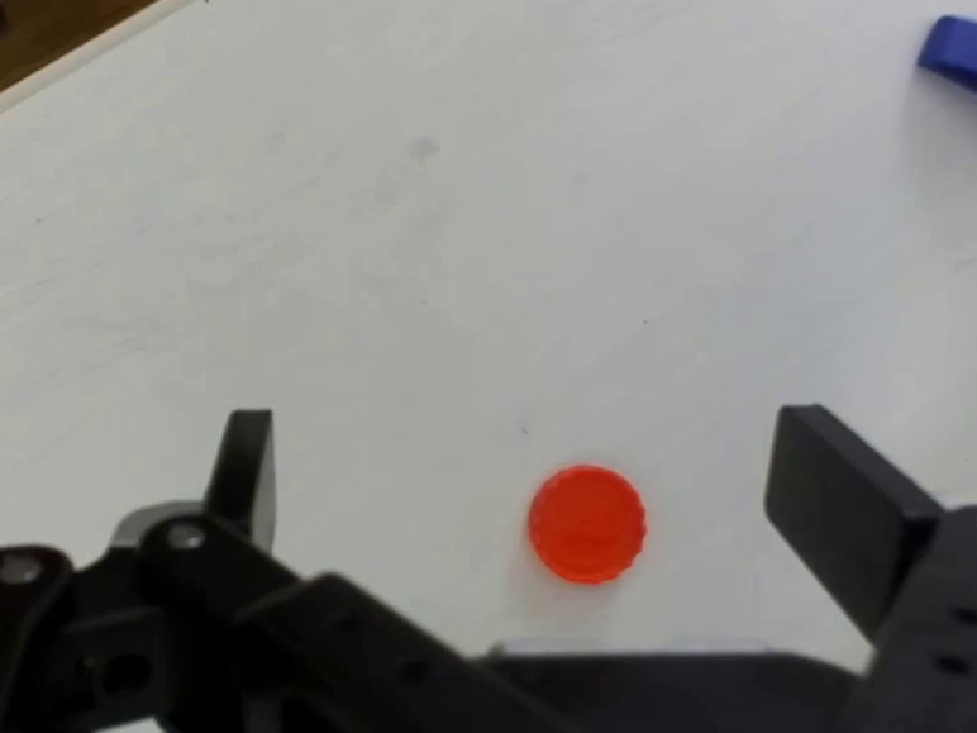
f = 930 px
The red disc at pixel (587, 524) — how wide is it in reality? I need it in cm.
3.4cm
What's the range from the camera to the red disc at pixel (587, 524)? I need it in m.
0.254m
